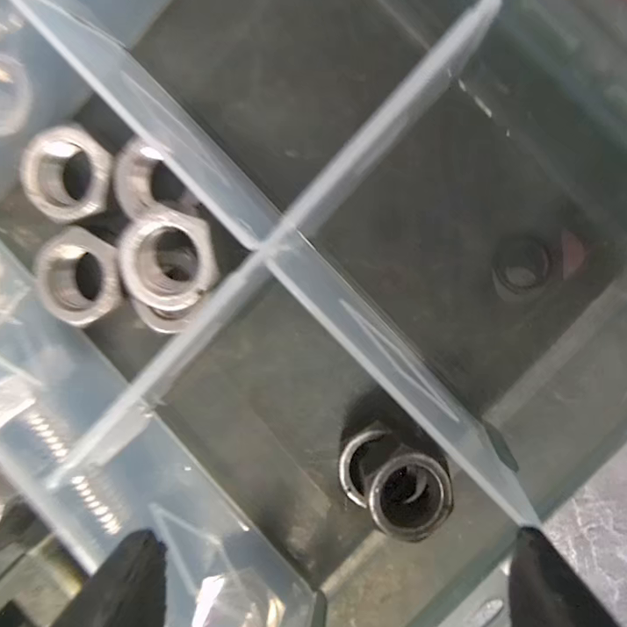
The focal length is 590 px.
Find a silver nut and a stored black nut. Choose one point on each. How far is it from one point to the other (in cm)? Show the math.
Silver nut: at (61, 143), depth ≈ 16.1 cm
Stored black nut: at (393, 472), depth ≈ 15.2 cm
Gap in the image plane ≈ 12.1 cm
Depth gap = 16.1 - 15.2 = 0.9 cm
Straight-line distance = √(gap in the image plane² + depth gap²) = √(12.1² + 0.9²) = 12.1 cm
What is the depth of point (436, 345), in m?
0.164
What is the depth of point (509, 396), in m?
0.161
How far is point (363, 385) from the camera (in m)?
0.167
